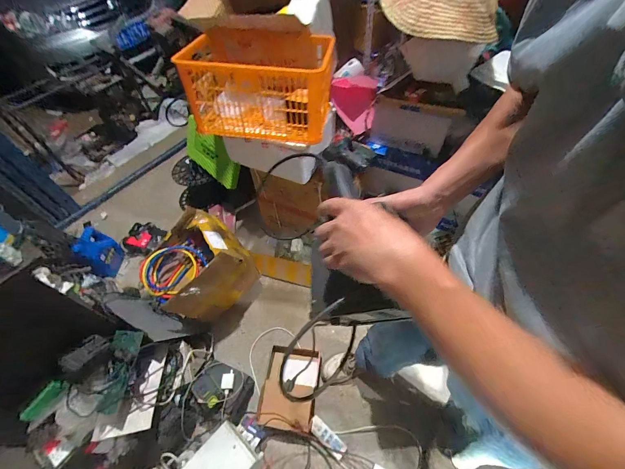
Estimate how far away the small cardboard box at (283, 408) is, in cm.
116.6
